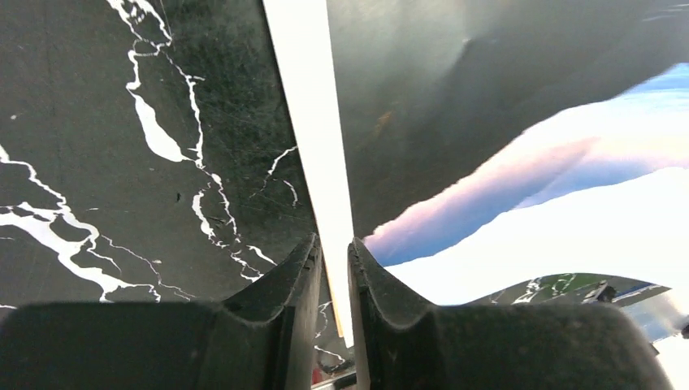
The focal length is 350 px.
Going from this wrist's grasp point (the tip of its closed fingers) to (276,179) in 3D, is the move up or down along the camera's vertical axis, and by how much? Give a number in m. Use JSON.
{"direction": "up", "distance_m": 0.025}

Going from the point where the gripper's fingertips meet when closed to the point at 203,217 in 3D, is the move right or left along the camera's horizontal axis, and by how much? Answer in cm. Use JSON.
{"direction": "left", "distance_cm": 5.3}

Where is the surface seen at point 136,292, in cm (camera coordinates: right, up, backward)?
(-9.5, -4.4, -16.3)

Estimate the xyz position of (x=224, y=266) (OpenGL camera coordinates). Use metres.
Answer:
(-0.055, -0.033, -0.170)

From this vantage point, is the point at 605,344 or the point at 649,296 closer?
the point at 605,344

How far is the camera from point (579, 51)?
13.8cm

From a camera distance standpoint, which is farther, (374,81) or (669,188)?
(669,188)

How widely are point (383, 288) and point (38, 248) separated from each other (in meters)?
0.131

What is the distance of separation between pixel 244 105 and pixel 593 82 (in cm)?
14.9

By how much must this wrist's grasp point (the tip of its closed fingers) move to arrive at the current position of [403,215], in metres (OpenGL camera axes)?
(0.036, 0.009, -0.032)

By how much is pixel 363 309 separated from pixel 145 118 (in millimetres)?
89

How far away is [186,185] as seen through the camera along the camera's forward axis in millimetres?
132

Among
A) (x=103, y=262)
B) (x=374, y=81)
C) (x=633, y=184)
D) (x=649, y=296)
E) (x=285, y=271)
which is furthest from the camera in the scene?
(x=649, y=296)

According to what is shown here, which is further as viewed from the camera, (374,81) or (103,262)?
(103,262)

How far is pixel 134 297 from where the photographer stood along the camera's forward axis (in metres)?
0.166

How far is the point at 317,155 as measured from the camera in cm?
14.0

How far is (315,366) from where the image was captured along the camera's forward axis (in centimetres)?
29.1

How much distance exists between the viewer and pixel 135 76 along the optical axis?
3.97 inches

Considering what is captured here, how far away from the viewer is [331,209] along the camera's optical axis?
0.164 m

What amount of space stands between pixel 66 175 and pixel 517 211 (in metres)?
0.220

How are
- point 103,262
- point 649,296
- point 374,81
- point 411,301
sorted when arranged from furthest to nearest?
point 649,296
point 103,262
point 374,81
point 411,301

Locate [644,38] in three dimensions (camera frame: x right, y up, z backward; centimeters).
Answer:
(12.6, 6.6, -14.3)

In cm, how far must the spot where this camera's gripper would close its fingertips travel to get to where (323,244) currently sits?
3.0

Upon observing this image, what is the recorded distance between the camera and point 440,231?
201 mm

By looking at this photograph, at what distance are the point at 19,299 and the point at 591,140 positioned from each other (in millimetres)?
277

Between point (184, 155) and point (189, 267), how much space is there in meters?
0.064

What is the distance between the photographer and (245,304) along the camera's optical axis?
75 millimetres
